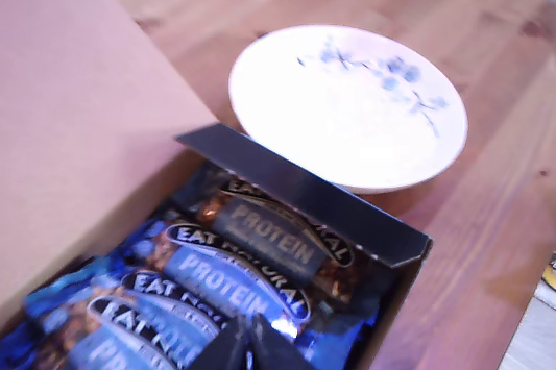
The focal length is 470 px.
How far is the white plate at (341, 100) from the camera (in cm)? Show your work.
Actual size ~ 19.5 cm
Edges: (243, 51), (455, 158)
Apparent size = sqrt((455 - 243)**2 + (158 - 51)**2) = 237 px
Depth = focal length * actual size / apparent size = 470 * 19.5 / 237 = 38.7 cm
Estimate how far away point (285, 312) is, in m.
0.249
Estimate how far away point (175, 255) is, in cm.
26.3
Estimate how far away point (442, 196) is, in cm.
38.5
